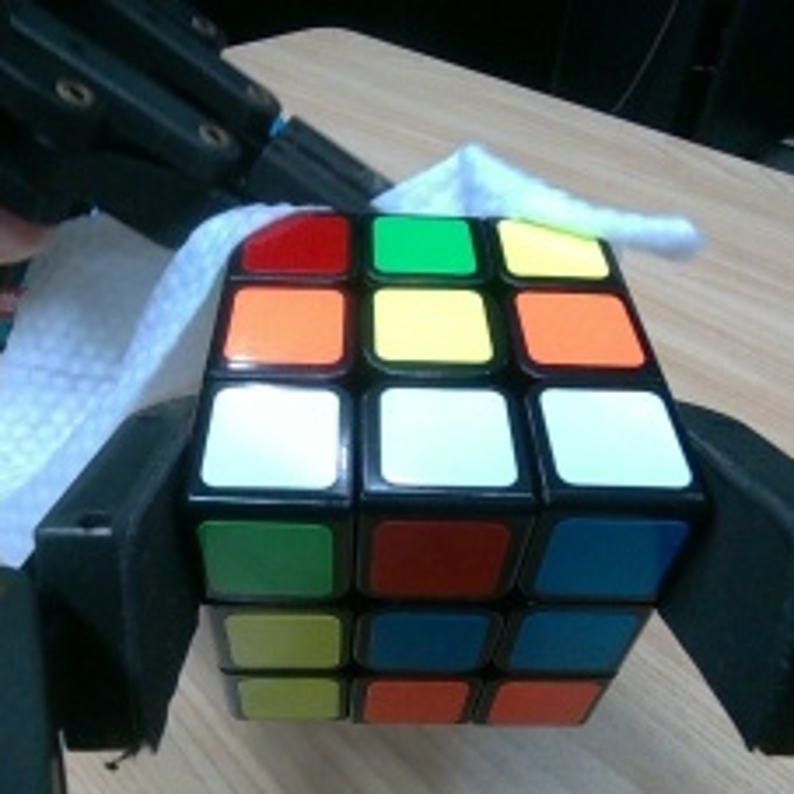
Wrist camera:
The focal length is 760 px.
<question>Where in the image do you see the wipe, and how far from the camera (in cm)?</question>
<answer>x=82, y=386, 14.5 centimeters</answer>
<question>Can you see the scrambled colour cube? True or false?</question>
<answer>True</answer>
